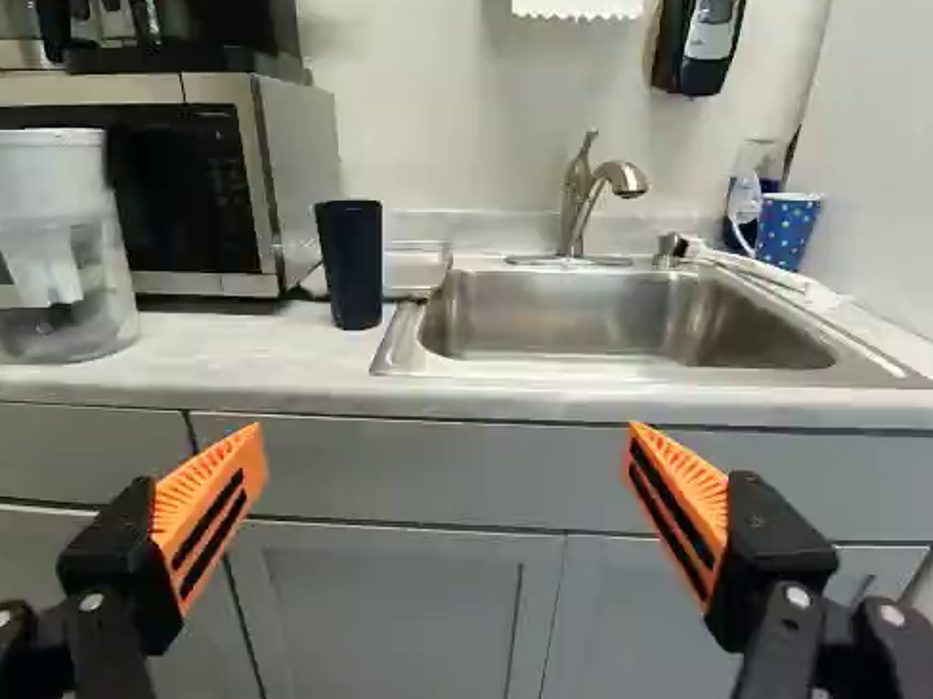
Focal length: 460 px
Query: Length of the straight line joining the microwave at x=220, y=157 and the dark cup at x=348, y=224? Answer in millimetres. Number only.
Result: 197
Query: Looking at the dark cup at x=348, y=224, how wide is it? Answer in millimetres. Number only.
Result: 76
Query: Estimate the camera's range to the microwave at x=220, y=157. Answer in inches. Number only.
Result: 23.6
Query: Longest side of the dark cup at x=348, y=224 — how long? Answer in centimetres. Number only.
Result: 17.2
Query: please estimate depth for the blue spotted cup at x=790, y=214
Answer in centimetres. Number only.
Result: 80.8
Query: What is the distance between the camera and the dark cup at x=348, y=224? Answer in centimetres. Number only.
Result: 58.4
